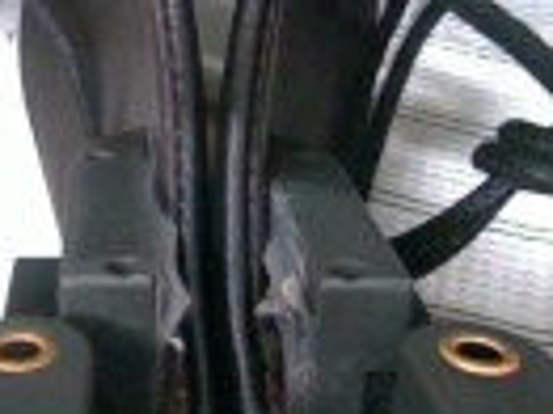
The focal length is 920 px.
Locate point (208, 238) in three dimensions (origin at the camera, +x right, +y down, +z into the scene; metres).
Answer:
(-0.007, 0.003, 0.092)

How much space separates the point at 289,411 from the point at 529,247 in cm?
12.2

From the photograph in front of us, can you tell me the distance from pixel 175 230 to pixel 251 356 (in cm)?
1.5

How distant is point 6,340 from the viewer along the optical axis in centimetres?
7.2

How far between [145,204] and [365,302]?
0.03 metres

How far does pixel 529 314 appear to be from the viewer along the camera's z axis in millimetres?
194

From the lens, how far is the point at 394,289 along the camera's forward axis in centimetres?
8.0

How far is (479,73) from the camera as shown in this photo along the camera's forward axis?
0.20 meters

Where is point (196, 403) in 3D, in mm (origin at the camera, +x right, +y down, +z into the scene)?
(-8, 18, 86)

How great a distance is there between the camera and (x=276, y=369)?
0.09 meters

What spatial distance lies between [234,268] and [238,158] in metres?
0.01

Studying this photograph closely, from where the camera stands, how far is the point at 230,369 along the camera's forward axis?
0.09 m

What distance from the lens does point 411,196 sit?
0.20 m

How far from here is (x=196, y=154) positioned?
9.4cm

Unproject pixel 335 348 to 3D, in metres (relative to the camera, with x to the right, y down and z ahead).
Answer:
(0.005, 0.012, 0.081)

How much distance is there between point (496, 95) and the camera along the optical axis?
202mm
